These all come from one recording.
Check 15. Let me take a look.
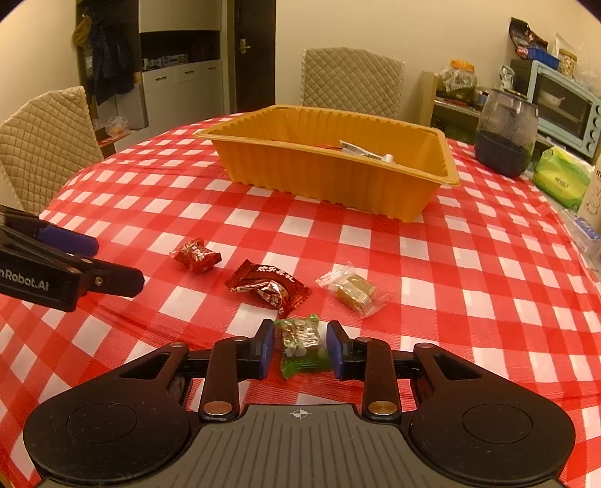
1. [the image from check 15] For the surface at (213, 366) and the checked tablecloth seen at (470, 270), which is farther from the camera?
The checked tablecloth seen at (470, 270) is deeper.
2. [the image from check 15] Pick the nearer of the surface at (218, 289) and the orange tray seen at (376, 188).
I'd say the surface at (218, 289).
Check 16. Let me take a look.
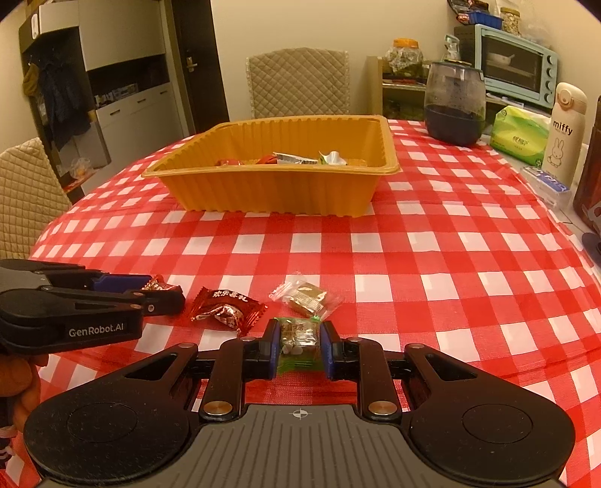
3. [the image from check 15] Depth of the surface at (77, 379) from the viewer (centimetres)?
It's about 13.1cm away.
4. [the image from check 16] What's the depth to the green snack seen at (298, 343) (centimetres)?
Close to 12.7cm.
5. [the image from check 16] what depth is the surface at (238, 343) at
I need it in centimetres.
The surface at (238, 343) sits about 9.1cm away.
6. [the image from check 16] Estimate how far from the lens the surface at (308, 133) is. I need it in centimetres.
Estimated at 39.5cm.
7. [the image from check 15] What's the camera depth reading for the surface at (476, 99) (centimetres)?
Somewhere near 85.3cm.
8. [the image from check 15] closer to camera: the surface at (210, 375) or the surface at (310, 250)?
Looks like the surface at (210, 375).
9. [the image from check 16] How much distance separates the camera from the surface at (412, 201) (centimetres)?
29.8cm from the camera.
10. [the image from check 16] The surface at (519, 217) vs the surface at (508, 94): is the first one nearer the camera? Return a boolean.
True
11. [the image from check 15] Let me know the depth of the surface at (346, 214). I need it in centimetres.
It's roughly 27.8cm from the lens.
